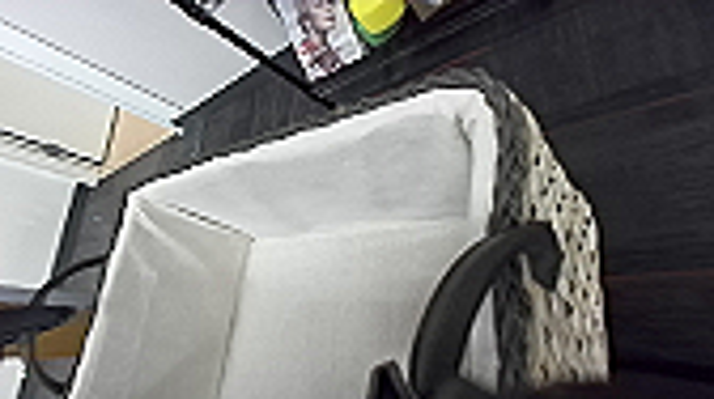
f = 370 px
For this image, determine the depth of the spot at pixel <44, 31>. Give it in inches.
55.6
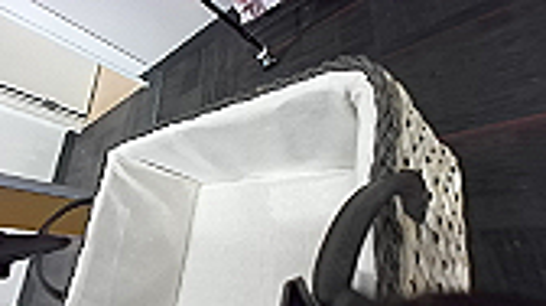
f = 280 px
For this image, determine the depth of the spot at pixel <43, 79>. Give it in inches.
108.5
